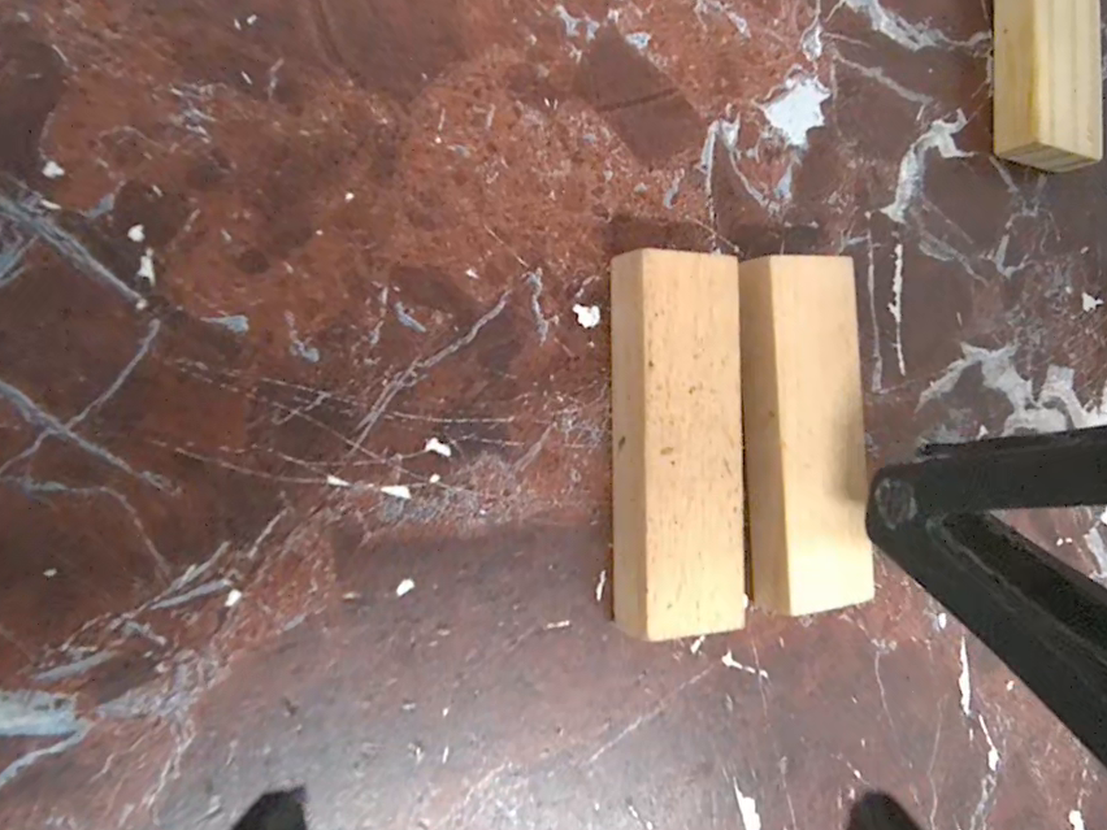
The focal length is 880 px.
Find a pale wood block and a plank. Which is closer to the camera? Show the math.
Pale wood block: pixel (676, 594), depth ≈ 18.0 cm
Plank: pixel (1049, 52), depth ≈ 24.4 cm
Compare the depths: 18.0 < 24.4
Closer: pale wood block
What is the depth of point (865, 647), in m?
0.221
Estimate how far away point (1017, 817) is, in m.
0.241
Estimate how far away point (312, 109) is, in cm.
16.7
